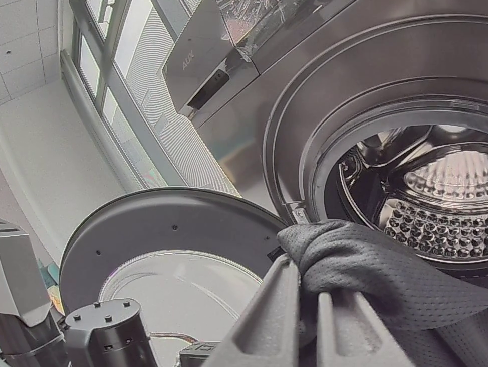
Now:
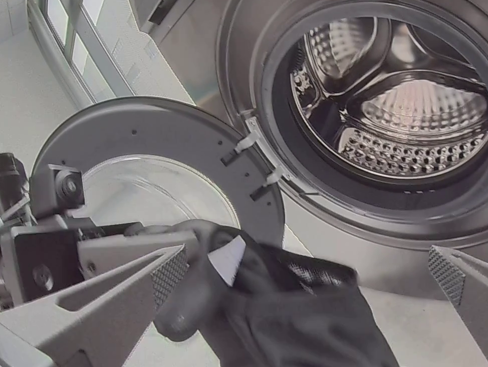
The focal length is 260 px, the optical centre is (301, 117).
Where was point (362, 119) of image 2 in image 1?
[406, 190]
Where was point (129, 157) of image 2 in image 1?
[167, 251]
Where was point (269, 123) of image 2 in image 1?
[319, 217]
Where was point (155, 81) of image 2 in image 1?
[182, 133]
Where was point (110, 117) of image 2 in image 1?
[149, 210]
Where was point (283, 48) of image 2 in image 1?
[339, 150]
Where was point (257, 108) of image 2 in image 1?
[306, 201]
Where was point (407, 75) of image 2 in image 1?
[455, 147]
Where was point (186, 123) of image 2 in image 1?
[231, 218]
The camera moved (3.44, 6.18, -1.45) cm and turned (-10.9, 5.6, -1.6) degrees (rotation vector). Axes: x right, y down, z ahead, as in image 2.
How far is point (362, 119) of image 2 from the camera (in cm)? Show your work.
Match in image 1: (406, 190)
Lens distortion: too large to triangulate
Depth by eye ≈ 66.9 cm
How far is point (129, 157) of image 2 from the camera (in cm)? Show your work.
Match in image 1: (167, 251)
Lens distortion: too large to triangulate
Depth by eye ≈ 34.3 cm
